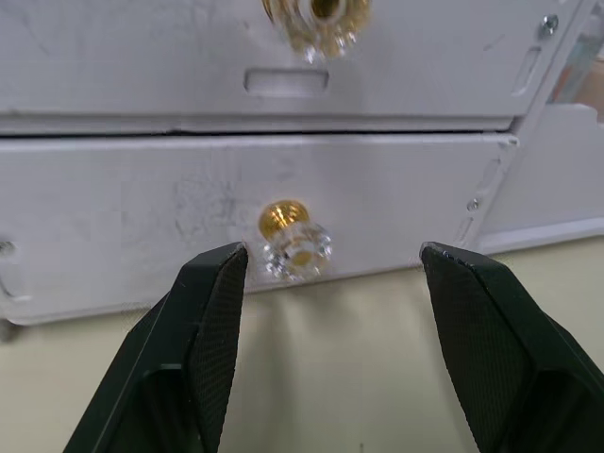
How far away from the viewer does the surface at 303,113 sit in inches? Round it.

around 3 inches

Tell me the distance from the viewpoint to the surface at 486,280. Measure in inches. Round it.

around 3 inches

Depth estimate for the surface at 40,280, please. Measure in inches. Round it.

around 4 inches

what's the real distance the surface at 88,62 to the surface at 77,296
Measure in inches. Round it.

around 2 inches

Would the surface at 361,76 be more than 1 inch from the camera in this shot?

yep

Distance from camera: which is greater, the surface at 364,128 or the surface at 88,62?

the surface at 364,128

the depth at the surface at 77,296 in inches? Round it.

around 4 inches

